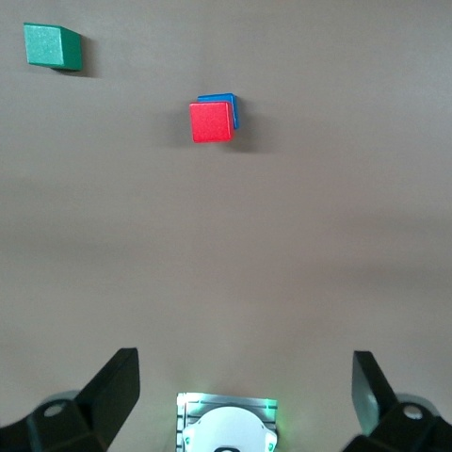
am i left of the red block at (211, 122)
No.
what is distance of the red block at (211, 122) to the camera
Roughly is fine.
18 inches.
From the camera's perspective on the wrist, up or down to point at the red block at (211, 122)?
Up.
